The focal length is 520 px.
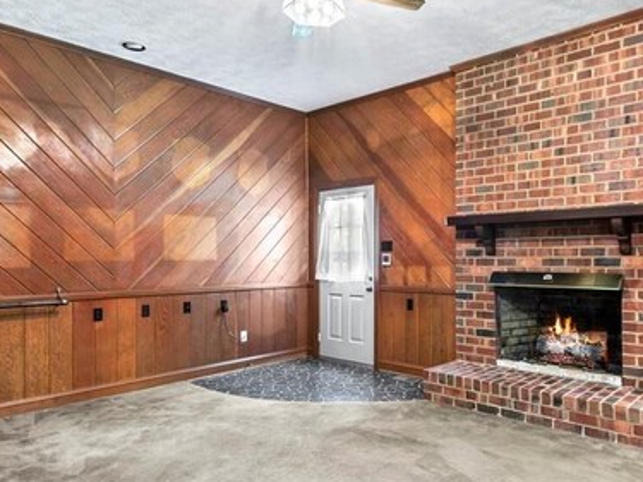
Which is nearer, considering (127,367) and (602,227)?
(602,227)

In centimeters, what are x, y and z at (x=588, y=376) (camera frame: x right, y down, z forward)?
(197, 100, 358)

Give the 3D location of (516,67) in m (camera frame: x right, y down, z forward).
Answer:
(1.60, -1.41, 4.07)

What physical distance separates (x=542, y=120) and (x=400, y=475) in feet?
9.25

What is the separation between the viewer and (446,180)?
4735 millimetres

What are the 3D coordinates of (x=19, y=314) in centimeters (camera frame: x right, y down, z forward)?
(-221, 56, 425)

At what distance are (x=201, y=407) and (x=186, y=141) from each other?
8.09 ft

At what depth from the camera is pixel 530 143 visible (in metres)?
3.98

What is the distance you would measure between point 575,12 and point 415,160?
1.95 meters

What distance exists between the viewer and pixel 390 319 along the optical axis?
522 cm

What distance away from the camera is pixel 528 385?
3553 mm

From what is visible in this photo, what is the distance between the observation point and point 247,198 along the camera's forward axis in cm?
563

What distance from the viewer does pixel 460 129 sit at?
4501 millimetres

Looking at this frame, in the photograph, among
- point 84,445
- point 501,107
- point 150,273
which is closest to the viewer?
point 84,445

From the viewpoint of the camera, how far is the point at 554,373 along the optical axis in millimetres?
3766

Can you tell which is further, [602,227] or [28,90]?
[28,90]

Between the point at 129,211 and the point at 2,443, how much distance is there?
2013 millimetres

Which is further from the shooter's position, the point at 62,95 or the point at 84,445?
the point at 62,95

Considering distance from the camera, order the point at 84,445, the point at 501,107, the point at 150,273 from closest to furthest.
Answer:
the point at 84,445
the point at 501,107
the point at 150,273

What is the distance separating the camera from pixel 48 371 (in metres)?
4.36

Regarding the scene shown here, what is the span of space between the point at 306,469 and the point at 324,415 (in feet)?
3.10

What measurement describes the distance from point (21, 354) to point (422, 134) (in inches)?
148

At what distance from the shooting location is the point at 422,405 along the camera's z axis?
13.1 ft
